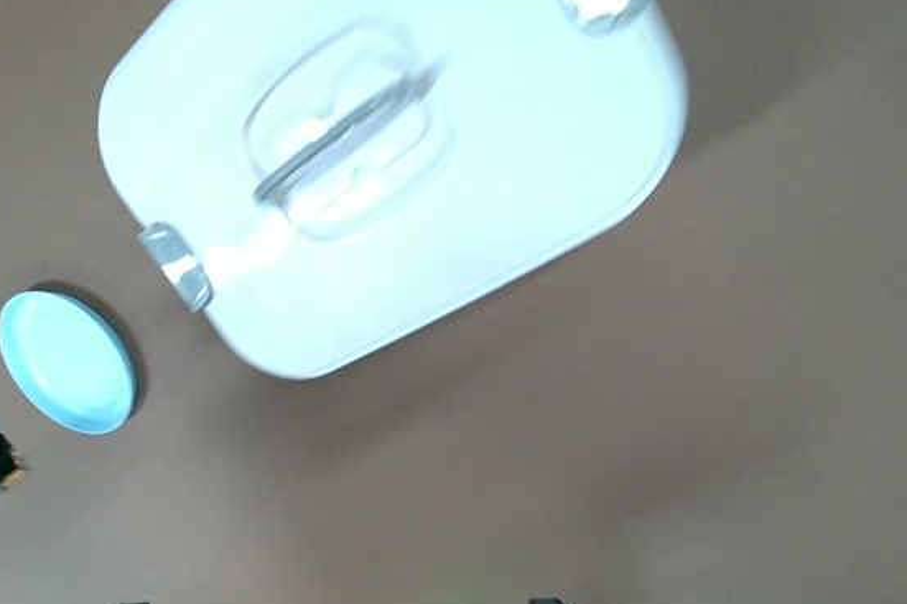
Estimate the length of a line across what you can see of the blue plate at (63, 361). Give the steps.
True size ≈ 19.0 cm
Edges: (8, 300), (127, 419)
Apparent size = sqrt((127 - 8)^2 + (419 - 300)^2) = 168 px
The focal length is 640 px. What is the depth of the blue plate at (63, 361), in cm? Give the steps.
Depth = focal length * true size / apparent size = 640 * 19.0 / 168 = 72.4 cm
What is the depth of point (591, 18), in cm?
30.1
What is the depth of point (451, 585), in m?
0.725
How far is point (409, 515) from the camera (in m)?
0.696
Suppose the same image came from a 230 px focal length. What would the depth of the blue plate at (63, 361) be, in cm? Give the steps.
Depth = focal length * true size / apparent size = 230 * 19.0 / 168 = 26.0 cm
